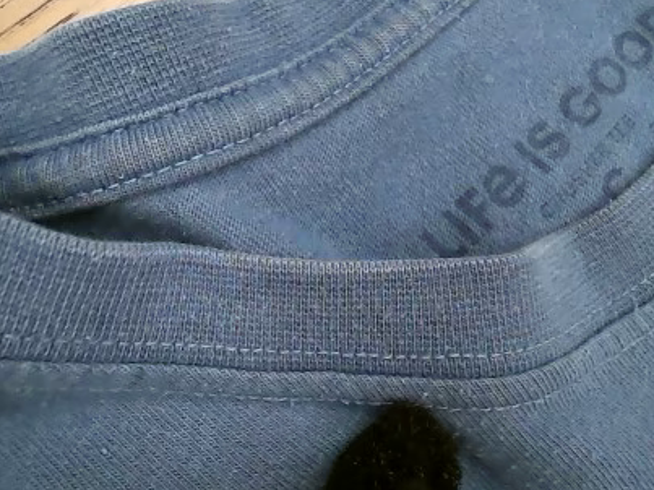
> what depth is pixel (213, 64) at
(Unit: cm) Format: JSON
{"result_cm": 7.9}
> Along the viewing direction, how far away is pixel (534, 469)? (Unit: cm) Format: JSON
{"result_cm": 7.7}
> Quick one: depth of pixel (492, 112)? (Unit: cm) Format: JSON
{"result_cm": 8.8}
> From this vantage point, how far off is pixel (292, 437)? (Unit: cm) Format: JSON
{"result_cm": 7.2}
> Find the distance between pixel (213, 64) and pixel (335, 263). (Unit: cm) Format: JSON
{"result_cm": 3.3}
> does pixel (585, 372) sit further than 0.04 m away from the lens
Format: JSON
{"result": true}
